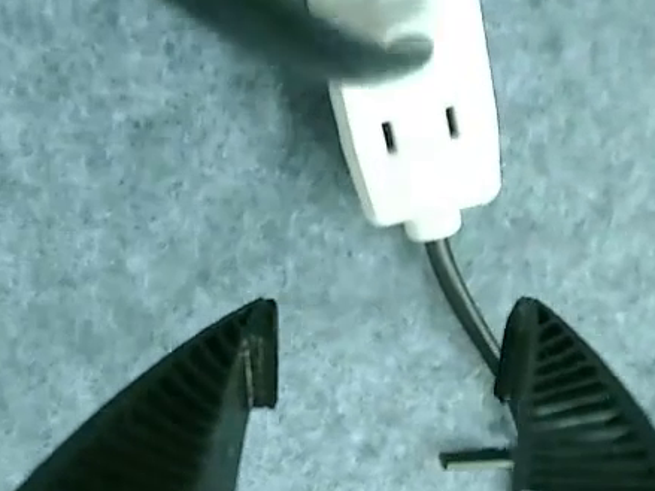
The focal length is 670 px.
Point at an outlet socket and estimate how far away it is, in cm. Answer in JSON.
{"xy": [412, 94], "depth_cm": 12.2}
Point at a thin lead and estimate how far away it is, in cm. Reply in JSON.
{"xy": [463, 297], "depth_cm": 15.6}
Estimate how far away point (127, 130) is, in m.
0.14
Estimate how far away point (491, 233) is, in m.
0.15
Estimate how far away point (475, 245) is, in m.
0.15
